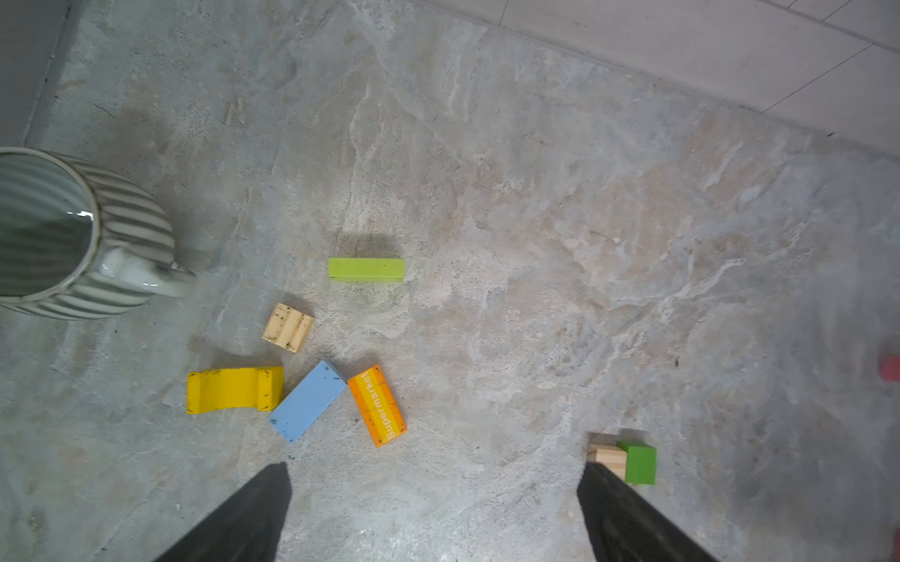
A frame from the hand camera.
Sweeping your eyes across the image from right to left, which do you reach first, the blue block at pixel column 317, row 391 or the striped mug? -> the blue block
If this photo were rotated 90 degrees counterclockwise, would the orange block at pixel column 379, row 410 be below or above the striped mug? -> above
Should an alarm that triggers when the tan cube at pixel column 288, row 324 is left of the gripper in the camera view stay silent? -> no
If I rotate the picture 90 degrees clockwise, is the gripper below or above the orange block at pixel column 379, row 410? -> below
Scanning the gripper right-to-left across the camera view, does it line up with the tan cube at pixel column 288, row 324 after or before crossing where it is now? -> after
